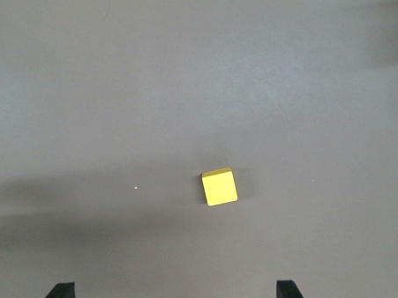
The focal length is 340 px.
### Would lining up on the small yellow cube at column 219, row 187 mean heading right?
Yes

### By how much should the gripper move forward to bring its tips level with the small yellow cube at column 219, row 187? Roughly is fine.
0.39 metres

